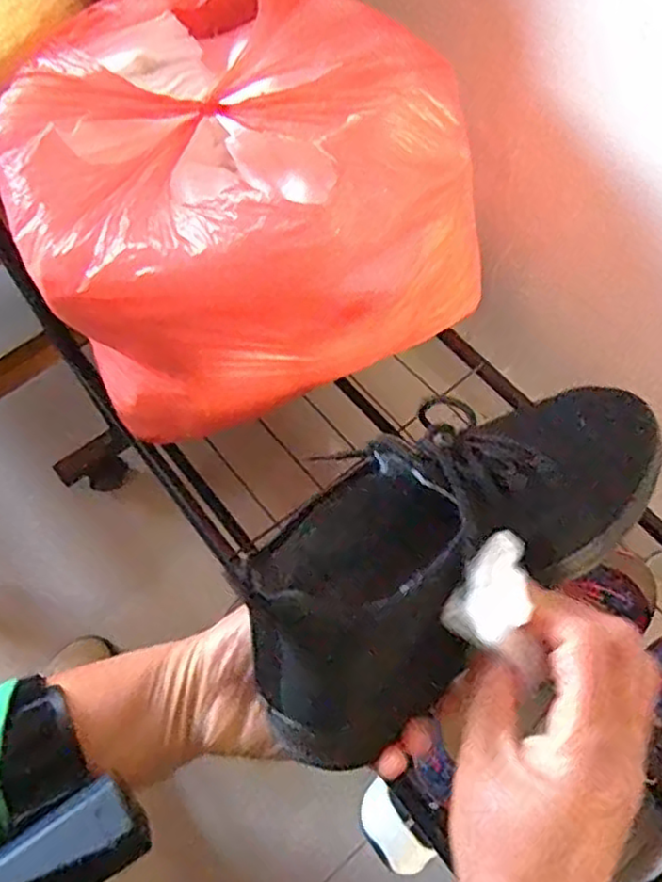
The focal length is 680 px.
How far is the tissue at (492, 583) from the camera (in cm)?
28.4
